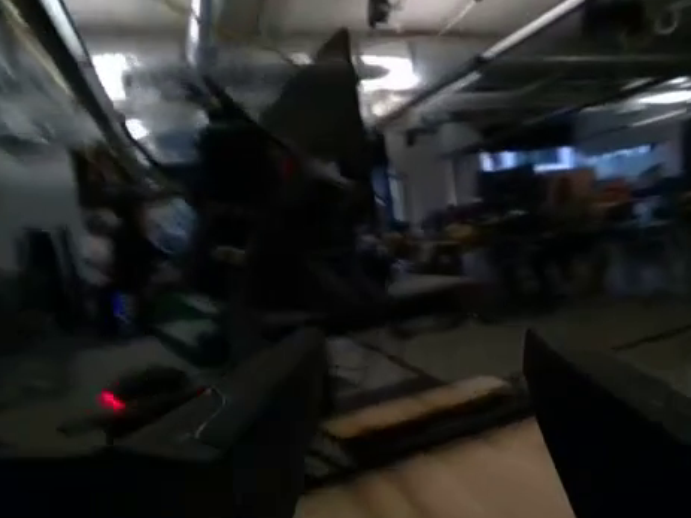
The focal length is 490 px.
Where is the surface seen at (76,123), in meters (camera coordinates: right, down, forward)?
(-2.429, -1.233, 4.564)

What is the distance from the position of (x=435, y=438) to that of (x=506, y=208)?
4.457 m

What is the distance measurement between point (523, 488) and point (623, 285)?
466.2 cm

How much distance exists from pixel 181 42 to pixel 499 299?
11.967 ft

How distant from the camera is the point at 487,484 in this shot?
1.661 feet

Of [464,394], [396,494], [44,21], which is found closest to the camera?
[396,494]

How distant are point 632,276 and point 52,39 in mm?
4750

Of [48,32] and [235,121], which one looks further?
[48,32]

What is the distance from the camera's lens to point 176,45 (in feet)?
13.086

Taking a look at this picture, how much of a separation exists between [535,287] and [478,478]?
14.731 feet

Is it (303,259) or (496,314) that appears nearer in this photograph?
(303,259)

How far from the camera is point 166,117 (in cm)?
487.8

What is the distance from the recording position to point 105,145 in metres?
4.613

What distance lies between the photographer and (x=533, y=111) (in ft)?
16.532

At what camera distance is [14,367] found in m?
4.164

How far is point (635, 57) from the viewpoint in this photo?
14.679ft

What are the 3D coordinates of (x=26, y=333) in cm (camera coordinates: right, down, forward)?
(-275.0, 64.6, 436.2)

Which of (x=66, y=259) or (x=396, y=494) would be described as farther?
(x=66, y=259)

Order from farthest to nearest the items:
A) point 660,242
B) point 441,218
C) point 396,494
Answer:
point 441,218 → point 660,242 → point 396,494

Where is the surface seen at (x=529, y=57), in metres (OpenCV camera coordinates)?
(1.786, -1.957, 4.581)

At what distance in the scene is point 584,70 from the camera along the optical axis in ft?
15.535

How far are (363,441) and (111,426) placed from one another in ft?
1.278

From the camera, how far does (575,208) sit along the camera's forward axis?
4.586 meters
